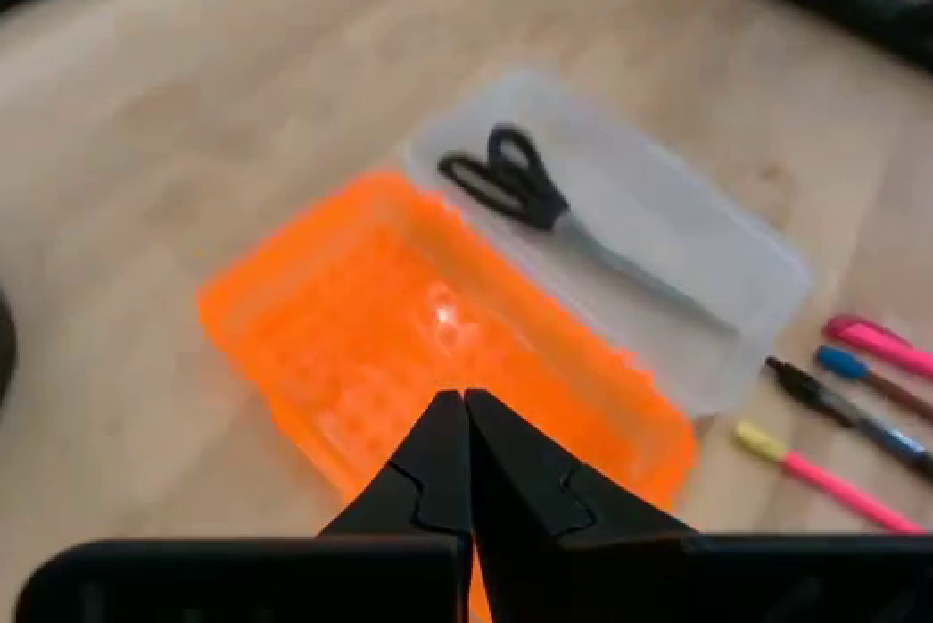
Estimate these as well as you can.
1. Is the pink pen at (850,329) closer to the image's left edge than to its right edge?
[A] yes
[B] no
B
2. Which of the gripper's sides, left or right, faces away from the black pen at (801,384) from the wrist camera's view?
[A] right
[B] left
B
